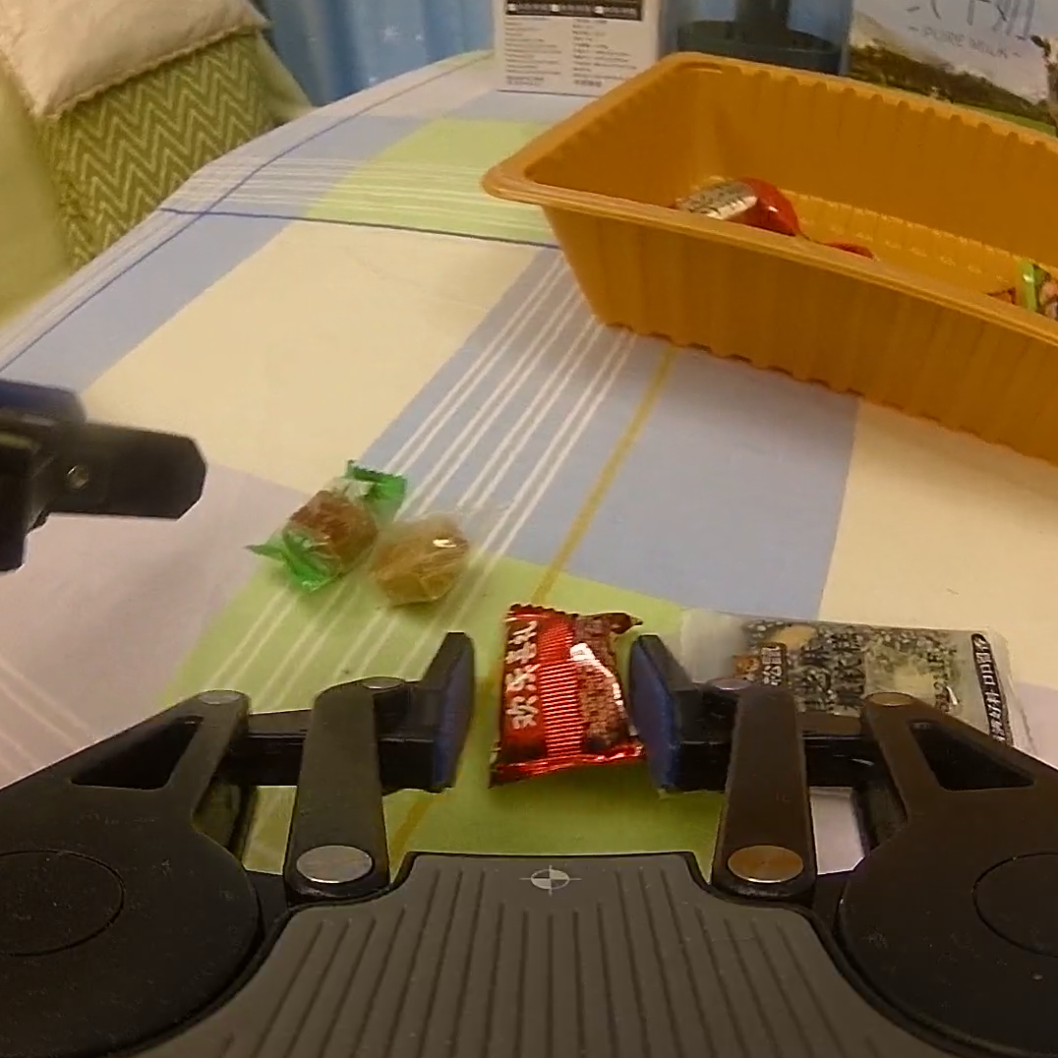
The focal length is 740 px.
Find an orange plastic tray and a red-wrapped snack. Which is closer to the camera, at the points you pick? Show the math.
Orange plastic tray: at (952, 192), depth ≈ 31.6 cm
Red-wrapped snack: at (563, 712), depth ≈ 13.9 cm
Comparison: 13.9 < 31.6
Closer: red-wrapped snack
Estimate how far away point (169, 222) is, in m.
0.39
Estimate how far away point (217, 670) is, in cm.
17.6
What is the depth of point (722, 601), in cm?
18.8
